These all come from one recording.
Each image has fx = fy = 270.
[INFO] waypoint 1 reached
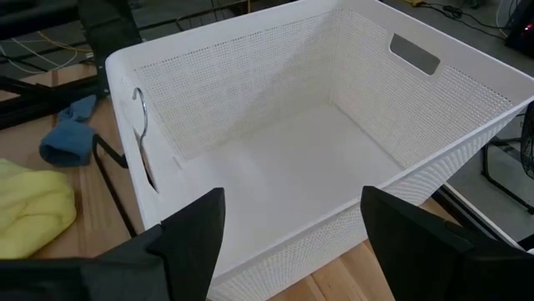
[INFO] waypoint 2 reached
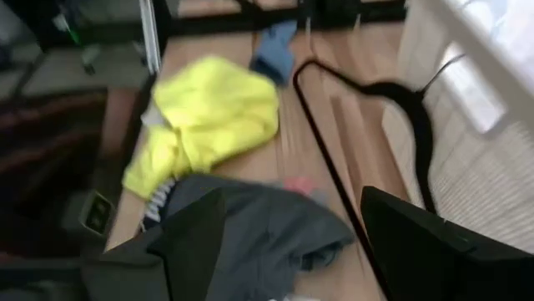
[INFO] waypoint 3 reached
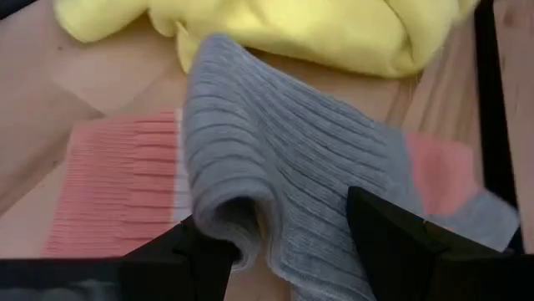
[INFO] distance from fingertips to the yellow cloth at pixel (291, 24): 9.5 cm.
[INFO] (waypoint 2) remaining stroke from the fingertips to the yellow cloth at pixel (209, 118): 27.4 cm.
